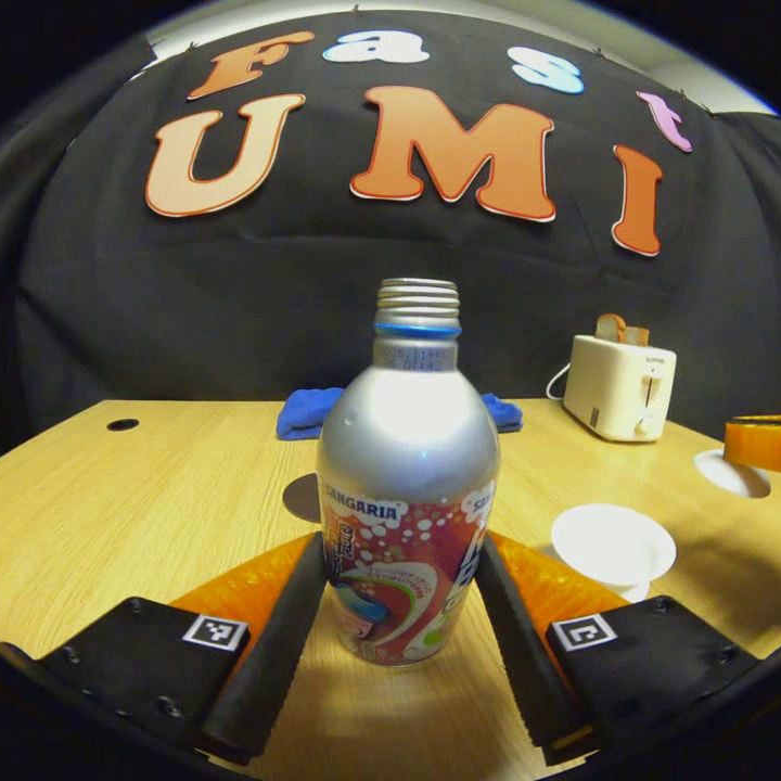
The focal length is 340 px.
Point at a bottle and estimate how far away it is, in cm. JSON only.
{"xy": [409, 435], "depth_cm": 9.2}
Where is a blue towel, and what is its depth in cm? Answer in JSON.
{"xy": [308, 405], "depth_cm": 47.1}
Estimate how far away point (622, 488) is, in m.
0.310
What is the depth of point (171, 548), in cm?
19.1
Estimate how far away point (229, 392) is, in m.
0.550
